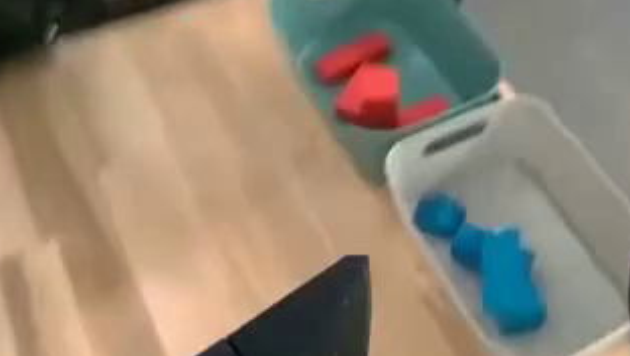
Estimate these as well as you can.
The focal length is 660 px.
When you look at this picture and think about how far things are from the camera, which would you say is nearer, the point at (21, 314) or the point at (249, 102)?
the point at (21, 314)
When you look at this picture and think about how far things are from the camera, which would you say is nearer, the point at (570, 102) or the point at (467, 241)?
the point at (467, 241)
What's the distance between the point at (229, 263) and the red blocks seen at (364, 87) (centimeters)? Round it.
around 17 centimeters
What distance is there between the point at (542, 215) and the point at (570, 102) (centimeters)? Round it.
around 130 centimeters
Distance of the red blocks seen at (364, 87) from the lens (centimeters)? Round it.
around 53 centimeters
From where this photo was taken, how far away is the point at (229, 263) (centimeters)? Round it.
around 53 centimeters
